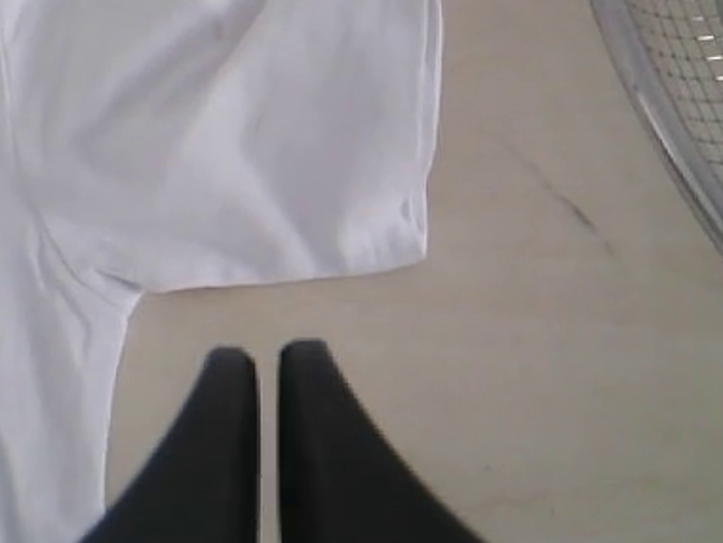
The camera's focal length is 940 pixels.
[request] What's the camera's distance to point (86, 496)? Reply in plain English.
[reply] In this image, the depth of point (86, 496) is roughly 26.6 centimetres.
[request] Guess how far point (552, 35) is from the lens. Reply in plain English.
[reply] The picture puts point (552, 35) at a depth of 29.0 centimetres.
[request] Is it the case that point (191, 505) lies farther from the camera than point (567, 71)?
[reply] No.
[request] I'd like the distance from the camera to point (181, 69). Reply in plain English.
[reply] The z-distance from the camera to point (181, 69) is 28.2 centimetres.
